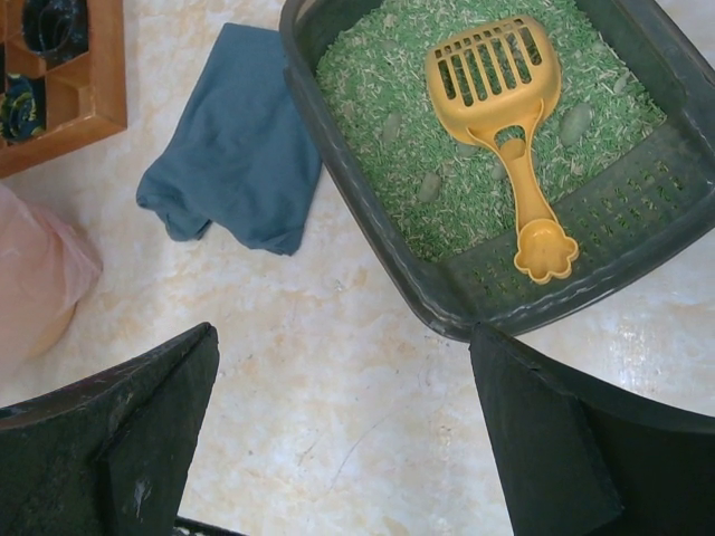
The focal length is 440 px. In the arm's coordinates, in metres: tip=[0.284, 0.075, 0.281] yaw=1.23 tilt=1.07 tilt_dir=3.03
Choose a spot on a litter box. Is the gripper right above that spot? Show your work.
Litter box: pixel (360, 195)
Spot straight below the gripper: (448, 336)
Error right in the image ≈ -0.063 m
Error up in the image ≈ 0.109 m
Image right, in the arm's axes = (cos(yaw), sin(yaw)) = (cos(1.23), sin(1.23)) = (0.334, 0.942)
Image up, in the arm's axes = (-sin(yaw), cos(yaw)) = (-0.942, 0.334)
Move = error right × image right + error up × image up = -0.063 × (0.334, 0.942) + 0.109 × (-0.942, 0.334) = (-0.124, -0.023) m
Goal = tip + move = (0.284, 0.075) + (-0.124, -0.023) = (0.160, 0.052) m
Distance to move = √((-0.124)² + (-0.023)²) = 0.126 m
Lined up (within 0.02 m)? 0.126 ≥ 0.02, so no
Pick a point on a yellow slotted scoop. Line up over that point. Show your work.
Yellow slotted scoop: pixel (492, 78)
Spot straight below the gripper: (448, 336)
Error right in the image ≈ 0.039 m
Error up in the image ≈ 0.209 m
Image right, in the arm's axes = (cos(yaw), sin(yaw)) = (cos(1.23), sin(1.23)) = (0.334, 0.942)
Image up, in the arm's axes = (-sin(yaw), cos(yaw)) = (-0.942, 0.334)
Move = error right × image right + error up × image up = 0.039 × (0.334, 0.942) + 0.209 × (-0.942, 0.334) = (-0.184, 0.107) m
Goal = tip + move = (0.284, 0.075) + (-0.184, 0.107) = (0.100, 0.182) m
Distance to move = √((-0.184)² + 0.107²) = 0.213 m
Lined up before moving (within 0.02 m)? 0.213 ≥ 0.02, so no
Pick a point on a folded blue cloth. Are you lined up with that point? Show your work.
Folded blue cloth: pixel (235, 145)
Spot straight below the gripper: (448, 336)
Error right in the image ≈ -0.230 m
Error up in the image ≈ 0.202 m
Image right, in the arm's axes = (cos(yaw), sin(yaw)) = (cos(1.23), sin(1.23)) = (0.334, 0.942)
Image up, in the arm's axes = (-sin(yaw), cos(yaw)) = (-0.942, 0.334)
Move = error right × image right + error up × image up = -0.230 × (0.334, 0.942) + 0.202 × (-0.942, 0.334) = (-0.267, -0.149) m
Goal = tip + move = (0.284, 0.075) + (-0.267, -0.149) = (0.017, -0.074) m
Distance to move = √((-0.267)² + (-0.149)²) = 0.306 m
Lined up (within 0.02 m)? 0.306 ≥ 0.02, so no
